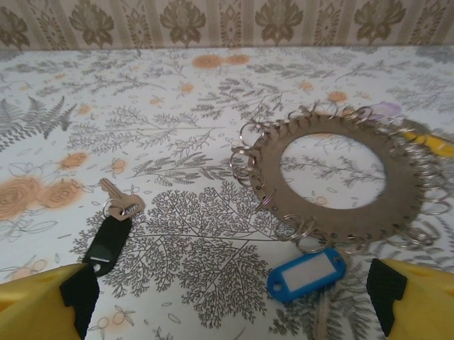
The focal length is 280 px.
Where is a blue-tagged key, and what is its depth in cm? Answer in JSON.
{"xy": [306, 273], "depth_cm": 16.8}
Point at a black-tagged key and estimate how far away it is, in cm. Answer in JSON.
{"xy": [120, 202], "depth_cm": 21.9}
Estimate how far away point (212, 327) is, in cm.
15.8
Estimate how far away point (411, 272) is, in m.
0.078
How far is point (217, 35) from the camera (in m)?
0.423
